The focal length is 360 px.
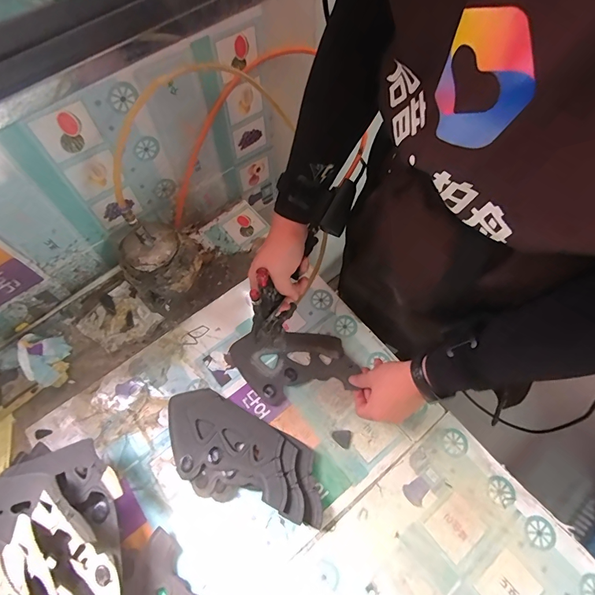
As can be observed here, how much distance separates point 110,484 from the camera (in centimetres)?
46.1

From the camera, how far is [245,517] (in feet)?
1.702

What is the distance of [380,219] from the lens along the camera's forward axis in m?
0.441

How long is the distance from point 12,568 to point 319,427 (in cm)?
42.8

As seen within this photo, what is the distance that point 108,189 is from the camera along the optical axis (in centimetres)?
55.6

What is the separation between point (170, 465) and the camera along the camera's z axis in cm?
54.7

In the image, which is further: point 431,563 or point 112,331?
point 112,331

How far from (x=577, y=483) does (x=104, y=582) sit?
1.477 meters

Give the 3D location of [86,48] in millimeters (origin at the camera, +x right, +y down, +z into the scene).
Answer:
(-239, -282, 413)

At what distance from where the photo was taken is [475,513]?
511 mm

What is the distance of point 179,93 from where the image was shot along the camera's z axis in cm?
52.2

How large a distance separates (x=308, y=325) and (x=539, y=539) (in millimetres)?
441

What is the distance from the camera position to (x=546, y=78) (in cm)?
19.1

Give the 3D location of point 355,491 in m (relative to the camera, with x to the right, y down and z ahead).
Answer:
(0.085, 0.282, 0.529)

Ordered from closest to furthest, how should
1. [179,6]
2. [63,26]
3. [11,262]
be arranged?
[63,26] → [179,6] → [11,262]

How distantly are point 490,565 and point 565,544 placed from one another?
10.9 cm

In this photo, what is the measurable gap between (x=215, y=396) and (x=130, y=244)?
0.895 ft

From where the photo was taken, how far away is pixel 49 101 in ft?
1.401

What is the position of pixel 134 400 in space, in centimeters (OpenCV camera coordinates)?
(-26.5, 16.7, 59.1)

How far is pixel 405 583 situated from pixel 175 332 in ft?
1.647

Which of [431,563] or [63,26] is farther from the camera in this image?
[431,563]

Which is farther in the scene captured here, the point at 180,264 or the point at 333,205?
the point at 180,264

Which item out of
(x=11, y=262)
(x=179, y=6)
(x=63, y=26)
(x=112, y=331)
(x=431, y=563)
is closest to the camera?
(x=63, y=26)
